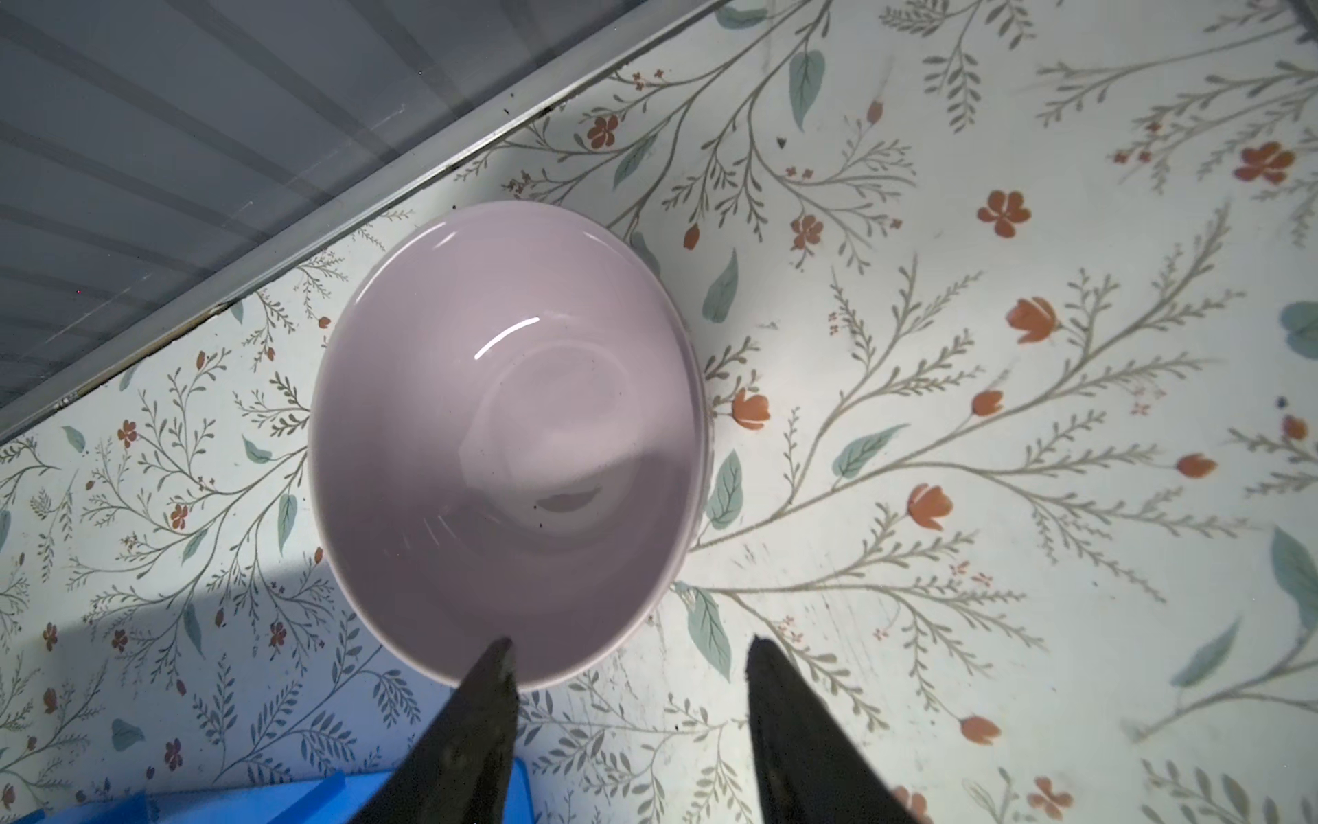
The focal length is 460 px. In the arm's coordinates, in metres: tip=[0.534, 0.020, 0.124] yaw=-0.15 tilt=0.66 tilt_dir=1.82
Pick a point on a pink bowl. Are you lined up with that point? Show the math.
Pink bowl: pixel (510, 436)
Going straight down, the gripper lands at: (704, 563)
Offset right in the picture ≈ -0.095 m
Offset up in the picture ≈ 0.053 m
Picture right, in the arm's axes = (cos(yaw), sin(yaw)) = (cos(-0.15), sin(-0.15)) = (0.989, -0.149)
Picture up, in the arm's axes = (-sin(yaw), cos(yaw)) = (0.149, 0.989)
Move = offset right × picture right + offset up × picture up = -0.095 × (0.989, -0.149) + 0.053 × (0.149, 0.989) = (-0.086, 0.067) m
Goal = tip + move = (0.534, 0.020) + (-0.086, 0.067) = (0.448, 0.087) m
Distance to move = √((-0.086)² + 0.067²) = 0.109 m
Lined up (within 0.02 m)? 0.109 ≥ 0.02, so no
